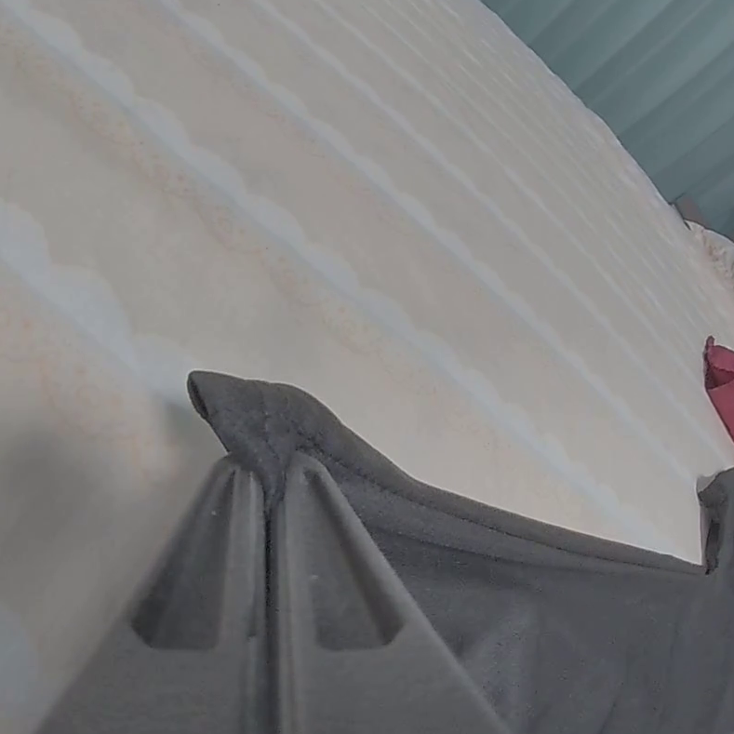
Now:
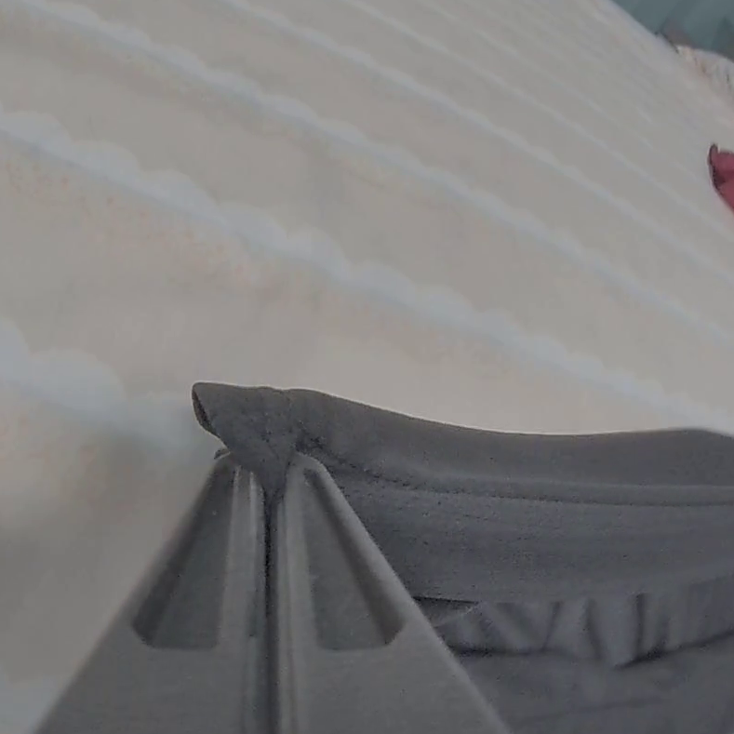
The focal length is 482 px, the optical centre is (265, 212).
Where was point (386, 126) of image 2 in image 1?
[383, 268]
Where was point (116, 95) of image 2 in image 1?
[58, 147]
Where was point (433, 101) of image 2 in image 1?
[444, 245]
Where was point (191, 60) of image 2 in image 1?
[171, 126]
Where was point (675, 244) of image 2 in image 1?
[662, 453]
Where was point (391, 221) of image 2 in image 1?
[356, 400]
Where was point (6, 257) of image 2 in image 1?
out of view
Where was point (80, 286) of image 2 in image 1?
out of view
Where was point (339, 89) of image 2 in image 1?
[340, 208]
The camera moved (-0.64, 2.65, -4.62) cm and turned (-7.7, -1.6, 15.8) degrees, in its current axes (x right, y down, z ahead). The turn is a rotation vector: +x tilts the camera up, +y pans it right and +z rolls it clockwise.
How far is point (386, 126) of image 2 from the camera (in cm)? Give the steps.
Match in image 1: (383, 268)
Lens distortion: small
With the camera's turn undone = (383, 268) rotated by (7.7, 1.6, -15.8) degrees = (399, 168)
Parallax in y = 168 − 126 = 42 px
Pixels from centre = 168 − 212 = -44 px
Depth = (focal length × move down − pixels from centre × move ahead) ÷ parallax = (482 × 2.65 − (-44) × (-4.62)) ÷ 42 = (1277.3 − 203.28) ÷ 42 = 1074.02 ÷ 42 = 25.6 cm
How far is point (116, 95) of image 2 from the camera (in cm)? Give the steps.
Match in image 1: (58, 147)
Lens distortion: too large to triangulate
Depth by eye ≈ 19.2 cm
